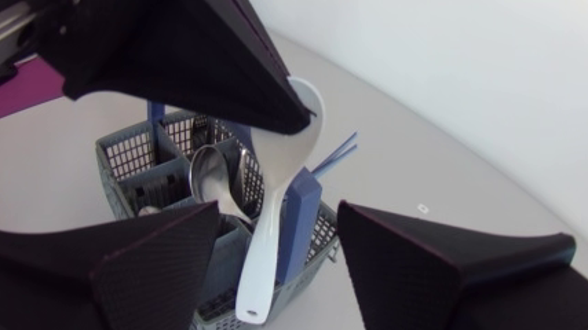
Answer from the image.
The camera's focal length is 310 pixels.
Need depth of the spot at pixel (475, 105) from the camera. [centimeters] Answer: roughly 59.2 centimeters
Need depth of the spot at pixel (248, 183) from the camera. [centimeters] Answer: roughly 33.8 centimeters
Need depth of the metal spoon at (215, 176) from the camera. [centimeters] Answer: roughly 23.1 centimeters
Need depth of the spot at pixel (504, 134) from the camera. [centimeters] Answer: roughly 56.6 centimeters
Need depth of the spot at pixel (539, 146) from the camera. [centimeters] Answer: roughly 51.3 centimeters
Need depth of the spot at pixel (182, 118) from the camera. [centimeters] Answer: roughly 33.9 centimeters
